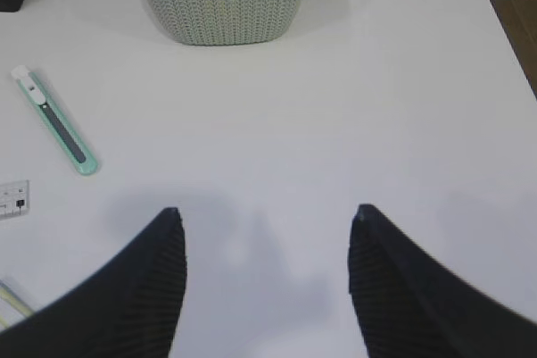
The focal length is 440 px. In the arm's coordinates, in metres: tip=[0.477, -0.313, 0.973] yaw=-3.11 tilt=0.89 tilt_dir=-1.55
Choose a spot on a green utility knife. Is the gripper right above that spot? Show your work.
Green utility knife: pixel (48, 110)
Going straight down, the gripper lands at: (257, 296)
Error right in the image ≈ -0.172 m
Error up in the image ≈ 0.149 m
Image right, in the arm's axes = (cos(yaw), sin(yaw)) = (cos(-3.11), sin(-3.11)) = (-1.000, -0.032)
Image up, in the arm's axes = (-sin(yaw), cos(yaw)) = (0.032, -1.000)
Move = error right × image right + error up × image up = -0.172 × (-1.000, -0.032) + 0.149 × (0.032, -1.000) = (0.177, -0.143) m
Target = tip + move = (0.477, -0.313) + (0.177, -0.143) = (0.654, -0.456) m
Distance to move = √(0.177² + (-0.143)²) = 0.228 m
Lined up (within 0.02 m)? 0.228 ≥ 0.02, so no
